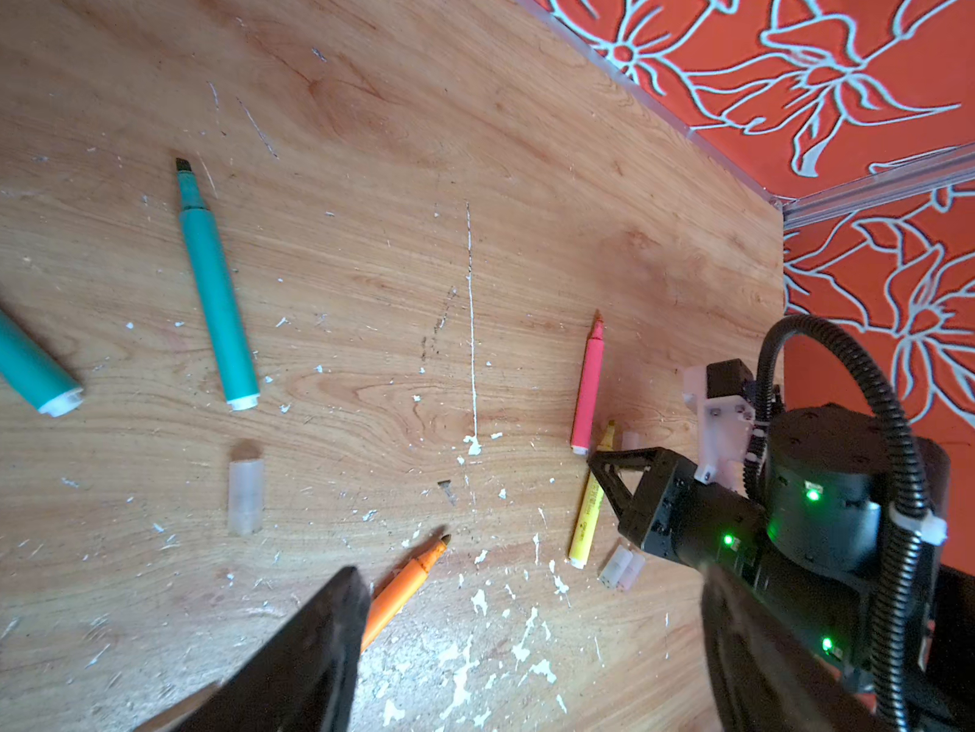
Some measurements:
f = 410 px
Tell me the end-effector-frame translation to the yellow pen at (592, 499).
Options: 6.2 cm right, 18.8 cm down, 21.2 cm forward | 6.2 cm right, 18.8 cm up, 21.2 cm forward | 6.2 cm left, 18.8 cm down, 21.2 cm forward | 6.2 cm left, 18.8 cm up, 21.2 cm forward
6.2 cm right, 18.8 cm down, 21.2 cm forward
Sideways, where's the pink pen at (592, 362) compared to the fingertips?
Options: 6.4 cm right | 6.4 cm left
6.4 cm right
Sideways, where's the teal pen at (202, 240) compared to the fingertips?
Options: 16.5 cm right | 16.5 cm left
16.5 cm left
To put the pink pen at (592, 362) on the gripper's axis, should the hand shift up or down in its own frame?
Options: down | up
down
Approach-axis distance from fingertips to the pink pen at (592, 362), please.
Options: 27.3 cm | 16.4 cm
27.3 cm
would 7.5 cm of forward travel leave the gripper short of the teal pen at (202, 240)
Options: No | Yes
Yes
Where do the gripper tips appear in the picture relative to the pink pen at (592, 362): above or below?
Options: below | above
below
